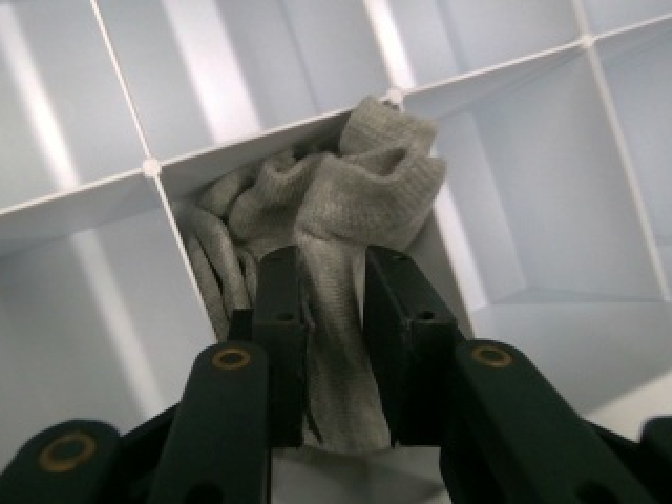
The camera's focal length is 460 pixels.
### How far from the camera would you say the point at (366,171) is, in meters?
It's 0.093 meters away.

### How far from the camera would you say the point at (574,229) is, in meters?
It's 0.157 meters away.

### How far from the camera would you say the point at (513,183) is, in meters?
It's 0.173 meters away.

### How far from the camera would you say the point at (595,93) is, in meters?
It's 0.135 meters away.

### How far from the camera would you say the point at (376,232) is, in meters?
It's 0.097 meters away.

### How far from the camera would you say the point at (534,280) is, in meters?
It's 0.179 meters away.

